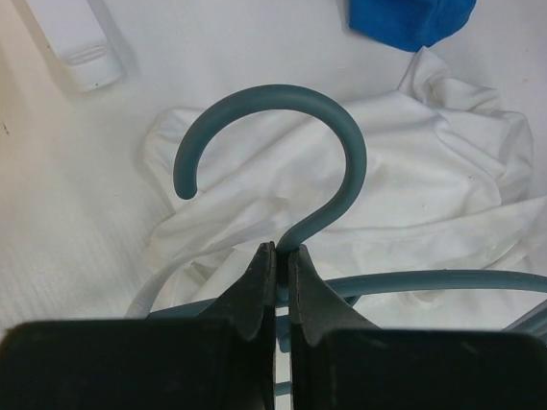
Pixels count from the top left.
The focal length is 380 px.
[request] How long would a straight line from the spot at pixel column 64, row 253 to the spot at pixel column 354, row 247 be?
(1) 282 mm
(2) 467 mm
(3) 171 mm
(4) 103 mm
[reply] 3
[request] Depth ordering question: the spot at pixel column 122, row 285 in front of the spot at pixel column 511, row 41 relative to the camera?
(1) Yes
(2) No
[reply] 1
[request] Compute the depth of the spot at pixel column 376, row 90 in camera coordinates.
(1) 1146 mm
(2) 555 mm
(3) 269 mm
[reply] 3
